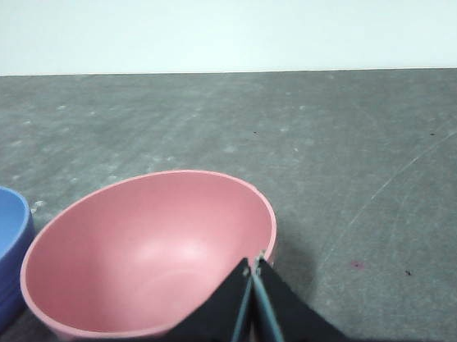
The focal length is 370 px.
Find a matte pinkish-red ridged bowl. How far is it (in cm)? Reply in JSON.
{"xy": [139, 252], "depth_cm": 29.0}
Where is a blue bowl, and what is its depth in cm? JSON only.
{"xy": [8, 221], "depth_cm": 29.1}
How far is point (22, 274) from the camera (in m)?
0.207
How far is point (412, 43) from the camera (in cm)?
67.3
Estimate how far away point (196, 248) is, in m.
0.296
